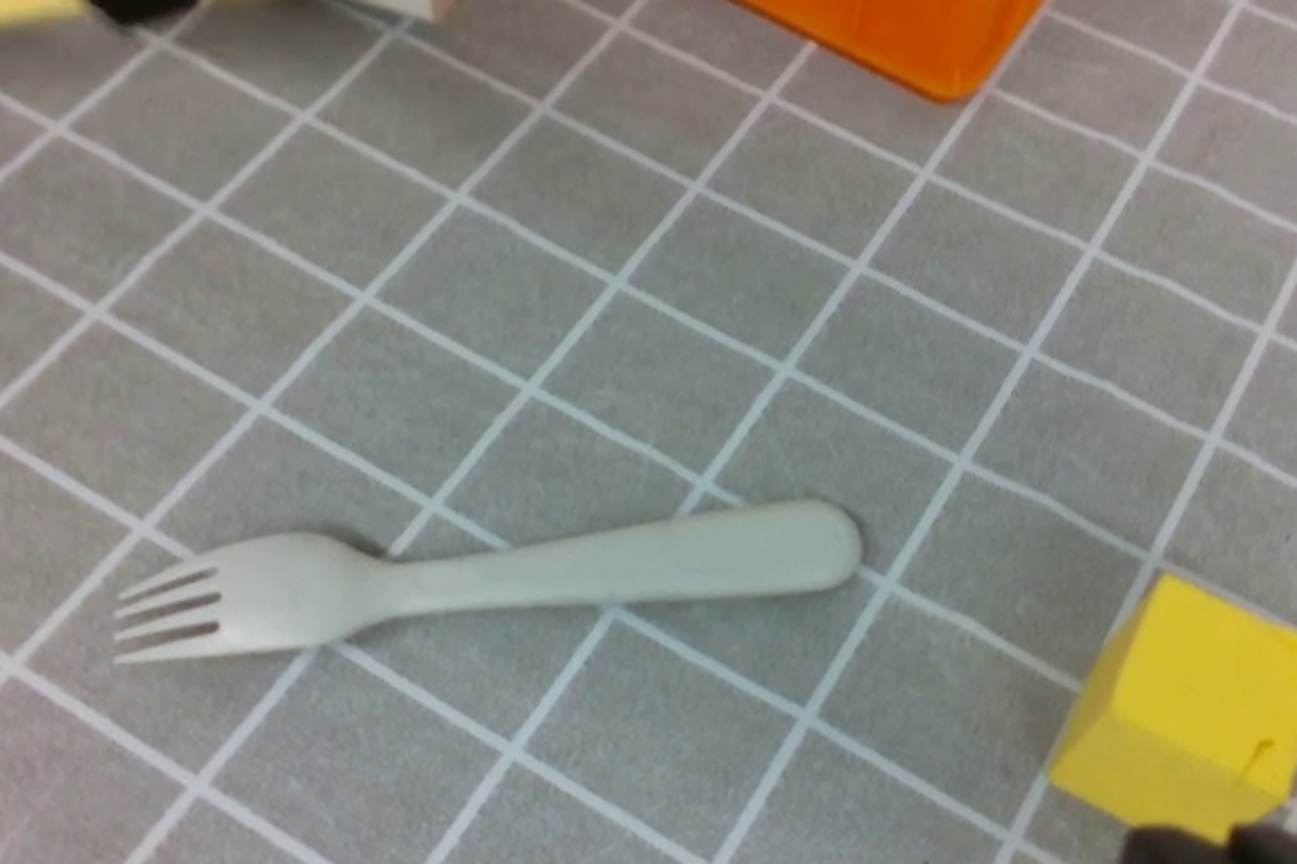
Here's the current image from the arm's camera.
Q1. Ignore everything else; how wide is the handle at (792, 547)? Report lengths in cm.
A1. 1.6 cm

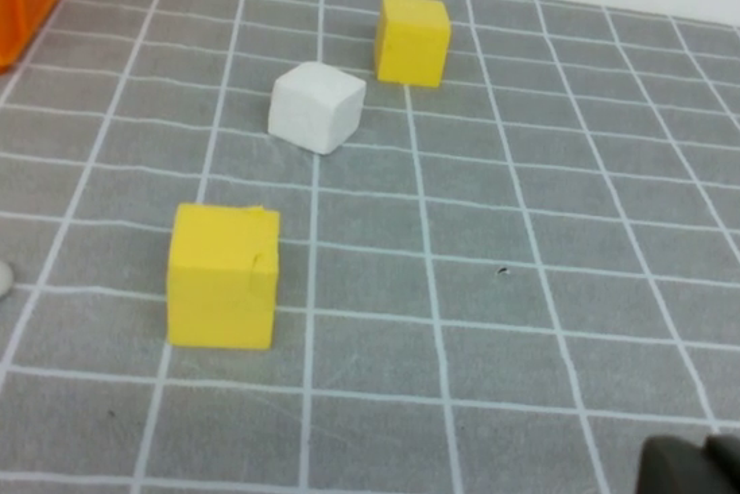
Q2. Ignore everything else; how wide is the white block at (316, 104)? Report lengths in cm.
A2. 4.4 cm

